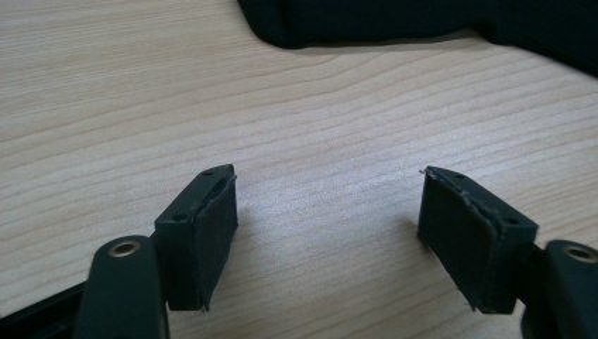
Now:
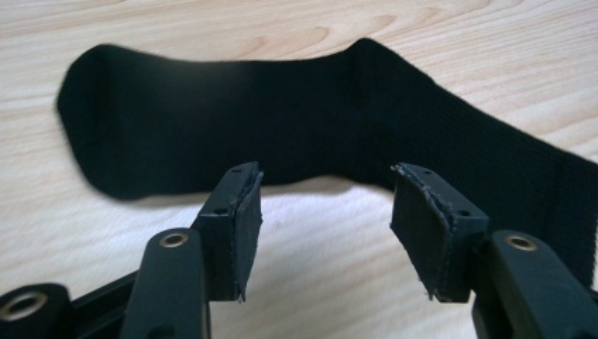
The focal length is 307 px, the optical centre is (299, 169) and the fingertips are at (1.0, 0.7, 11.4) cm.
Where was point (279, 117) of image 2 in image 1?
out of view
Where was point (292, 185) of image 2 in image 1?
[433, 43]
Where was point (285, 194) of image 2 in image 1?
[427, 49]
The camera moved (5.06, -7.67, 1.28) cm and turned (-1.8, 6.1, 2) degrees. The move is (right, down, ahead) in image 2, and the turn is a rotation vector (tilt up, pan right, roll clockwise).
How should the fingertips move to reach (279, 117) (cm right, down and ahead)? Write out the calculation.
Same point in image 1: out of view, so can't triangulate
Estimated depth ≈ 15.6 cm
Right of the camera = (x − centre x) × depth ÷ focal length = (279 − 299) × 15.6 ÷ 307 = -1.0 cm
Down from the camera = (y − centre y) × depth ÷ focal length = (117 − 169) × 15.6 ÷ 307 = -2.6 cm
Offset = (right, down, depth) − fingertips = (-1.0, -2.6, 15.6) − (1.0, 0.7, 11.4) = (-2.0, -3.3, 4.2) cm
Is that point where the fingertips would close? no
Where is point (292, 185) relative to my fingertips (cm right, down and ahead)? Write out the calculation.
Same point in image 1: (433, 43)
Lens distortion: small
Without the rotation = (433, 43) rotated by (1.8, -6.1, -2) degrees = (393, 33)
Parallax in y = 33 − 185 = -152 px
Pixels from centre = 33 − 169 = -136 px
Depth = (focal length × move down − pixels from centre × move ahead) ÷ parallax = (307 × (-7.67) − (-136) × 1.28) ÷ (-152) = (-2354.69 − (-174.08)) ÷ (-152) = -2180.61 ÷ (-152) = 14.3 cm
Right of the camera = (x − centre x) × depth ÷ focal length = (292 − 299) × 14.3 ÷ 307 = -0.3 cm
Down from the camera = (y − centre y) × depth ÷ focal length = (185 − 169) × 14.3 ÷ 307 = 0.7 cm
Offset = (right, down, depth) − fingertips = (-0.3, 0.7, 14.3) − (1.0, 0.7, 11.4) = (-1.3, 0.0, 2.9) cm
Is that point where the fingertips would close? no
